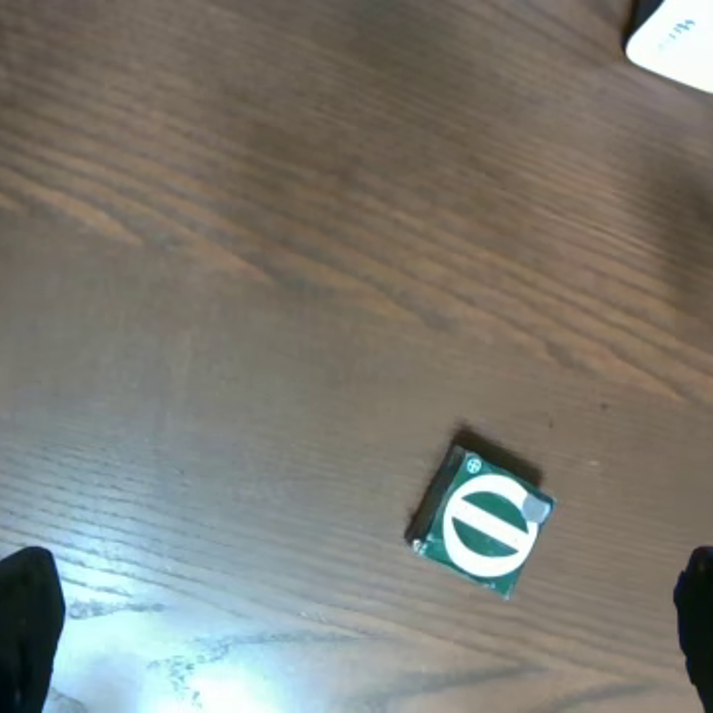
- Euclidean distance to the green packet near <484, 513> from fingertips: 272 millimeters
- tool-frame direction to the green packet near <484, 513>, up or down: down
